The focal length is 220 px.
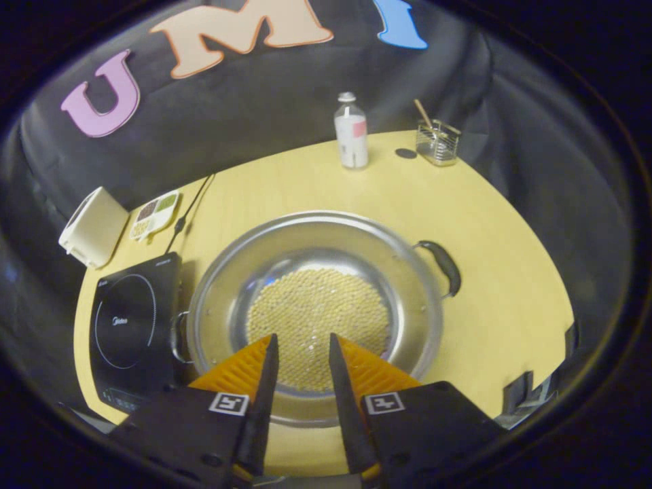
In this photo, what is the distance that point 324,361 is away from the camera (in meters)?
0.223

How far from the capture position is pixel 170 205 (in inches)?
17.78

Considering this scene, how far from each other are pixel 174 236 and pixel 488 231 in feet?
1.955

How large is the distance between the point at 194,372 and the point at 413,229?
422 mm

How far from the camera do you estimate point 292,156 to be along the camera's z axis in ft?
1.735

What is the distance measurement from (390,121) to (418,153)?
161mm

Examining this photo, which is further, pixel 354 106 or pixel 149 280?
pixel 354 106

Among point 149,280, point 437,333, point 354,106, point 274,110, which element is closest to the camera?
point 437,333

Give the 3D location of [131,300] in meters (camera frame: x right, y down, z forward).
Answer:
(-0.318, 0.104, 0.240)

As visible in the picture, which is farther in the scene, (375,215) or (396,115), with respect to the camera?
(396,115)

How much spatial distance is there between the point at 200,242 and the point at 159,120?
0.382m

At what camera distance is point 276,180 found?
18.47 inches

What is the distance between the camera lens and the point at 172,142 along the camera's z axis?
394 mm

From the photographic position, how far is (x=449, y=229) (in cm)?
32.4

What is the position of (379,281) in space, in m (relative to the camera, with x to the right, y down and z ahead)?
(0.070, 0.053, 0.271)

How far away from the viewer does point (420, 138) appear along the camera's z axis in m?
0.436

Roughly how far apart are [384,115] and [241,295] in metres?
0.613

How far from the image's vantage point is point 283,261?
11.68 inches

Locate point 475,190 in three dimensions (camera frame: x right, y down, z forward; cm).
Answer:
(32.2, -13.1, 37.2)

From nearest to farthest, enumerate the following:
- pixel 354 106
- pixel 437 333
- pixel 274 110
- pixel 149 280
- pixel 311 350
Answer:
1. pixel 437 333
2. pixel 311 350
3. pixel 149 280
4. pixel 354 106
5. pixel 274 110

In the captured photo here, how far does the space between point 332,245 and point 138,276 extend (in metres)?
0.335

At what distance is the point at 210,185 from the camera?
50.6 cm
